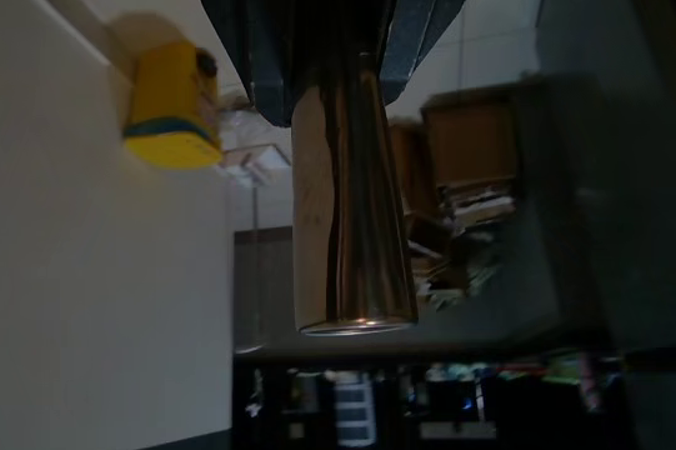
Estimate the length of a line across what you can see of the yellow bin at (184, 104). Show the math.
True size ≈ 19.9 cm
Edges: (131, 108), (217, 103)
Size in the image = √((217 − 131)² + (108 − 103)²) = 86 px
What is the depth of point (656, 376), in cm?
79.1
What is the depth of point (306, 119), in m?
0.075
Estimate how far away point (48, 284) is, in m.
0.844
